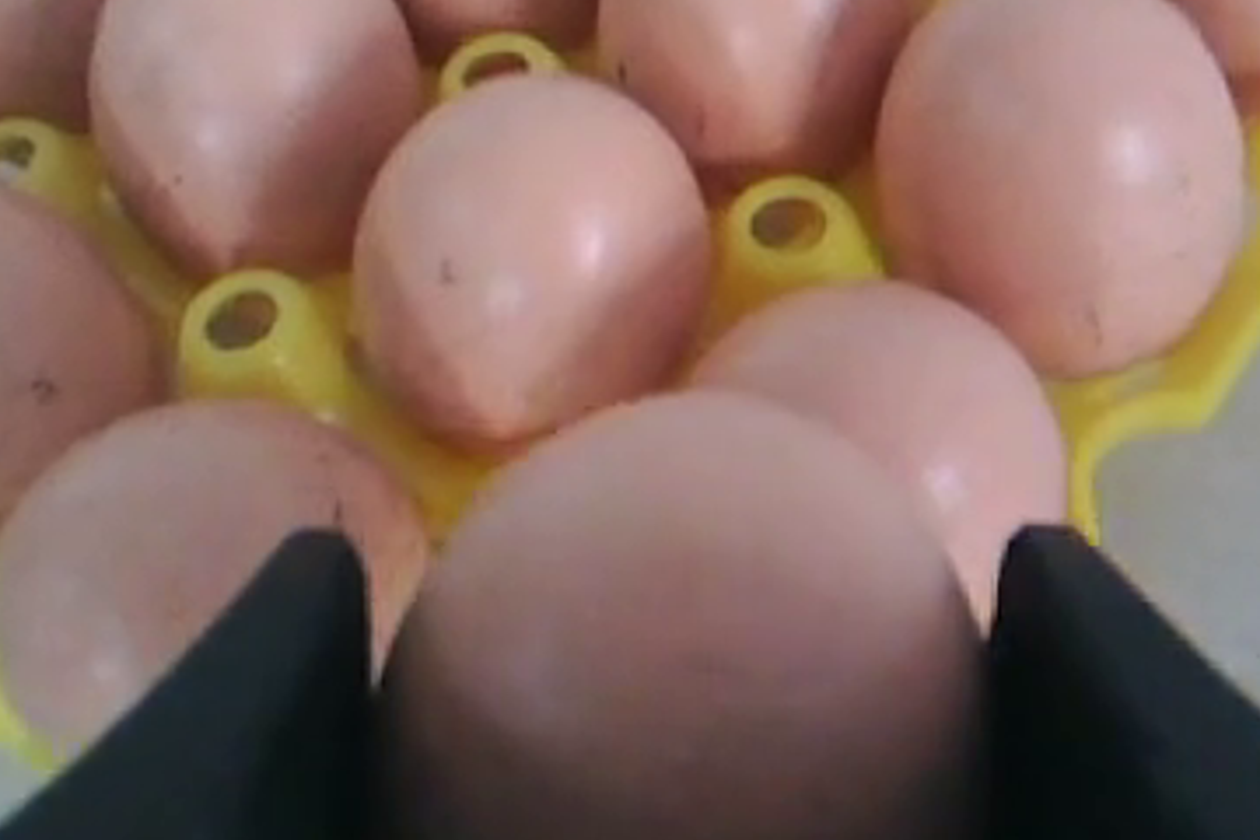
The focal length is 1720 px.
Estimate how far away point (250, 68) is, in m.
0.214
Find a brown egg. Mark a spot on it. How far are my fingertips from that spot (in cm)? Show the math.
Where the fingertips would meet: pixel (683, 651), depth ≈ 12.0 cm
Brown egg: pixel (677, 799), depth ≈ 9.6 cm
Ahead = object depth - fingertip depth = 9.6 - 12.0 = -2.4 cm
Right of the fingertips ≈ 0.0 cm
Down from the fingertips ≈ 0.2 cm
Distance = √(ahead² + right² + down²) = √((-2.4)² + 0.0² + 0.2²) = 2.4 cm
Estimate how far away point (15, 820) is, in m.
0.083
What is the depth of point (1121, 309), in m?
0.200
